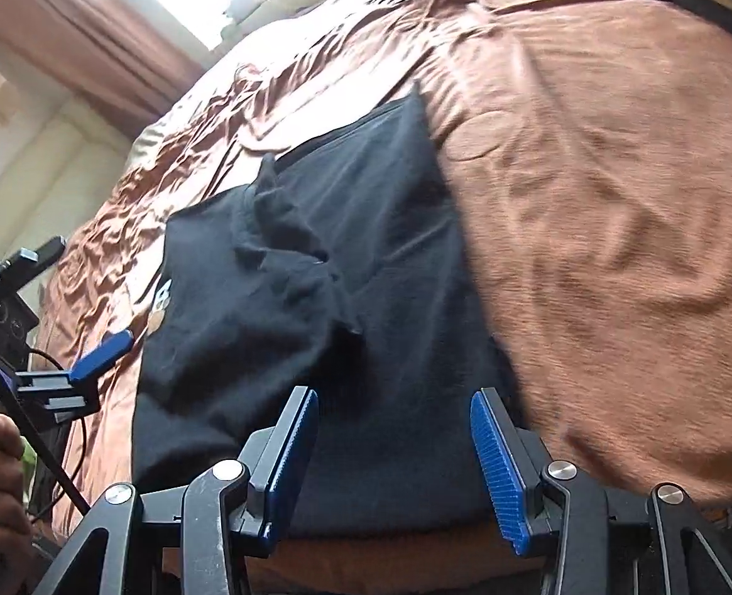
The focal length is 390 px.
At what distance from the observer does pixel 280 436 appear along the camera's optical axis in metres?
0.09

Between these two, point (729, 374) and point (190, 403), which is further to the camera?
point (190, 403)

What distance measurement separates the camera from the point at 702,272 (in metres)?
0.12

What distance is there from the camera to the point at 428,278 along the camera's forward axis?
210 mm

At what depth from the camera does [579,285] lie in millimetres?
155

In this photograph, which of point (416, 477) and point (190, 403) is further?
point (190, 403)

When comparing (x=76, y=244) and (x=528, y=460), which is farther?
(x=76, y=244)

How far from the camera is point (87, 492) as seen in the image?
364 millimetres

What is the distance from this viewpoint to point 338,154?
0.34 m

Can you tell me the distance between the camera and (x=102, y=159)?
158.7 cm

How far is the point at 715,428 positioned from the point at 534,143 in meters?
0.19

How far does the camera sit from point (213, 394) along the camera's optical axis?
0.22 metres

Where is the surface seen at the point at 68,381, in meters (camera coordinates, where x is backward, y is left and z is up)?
(-0.199, 0.191, -0.052)

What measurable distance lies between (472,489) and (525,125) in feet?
0.74

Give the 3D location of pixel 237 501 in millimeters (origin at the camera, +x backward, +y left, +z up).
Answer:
(-70, 26, -41)

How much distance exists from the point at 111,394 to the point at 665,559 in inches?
22.77

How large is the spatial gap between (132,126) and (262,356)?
196.9cm

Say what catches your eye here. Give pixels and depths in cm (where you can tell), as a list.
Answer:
- bed (681, 227): 13.4 cm
- black garment (324, 315)
